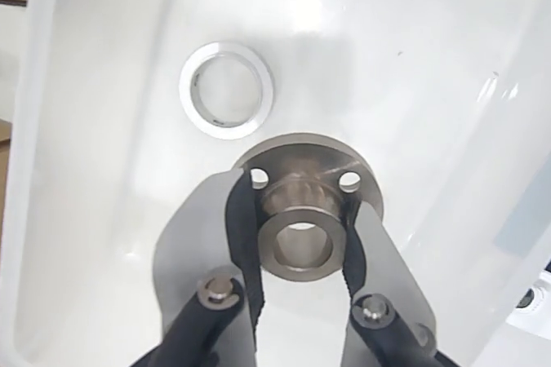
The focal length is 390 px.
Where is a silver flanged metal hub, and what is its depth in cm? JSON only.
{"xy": [307, 180], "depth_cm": 13.0}
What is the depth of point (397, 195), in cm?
23.5
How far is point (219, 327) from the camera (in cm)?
8.3
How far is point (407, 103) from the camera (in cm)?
21.4
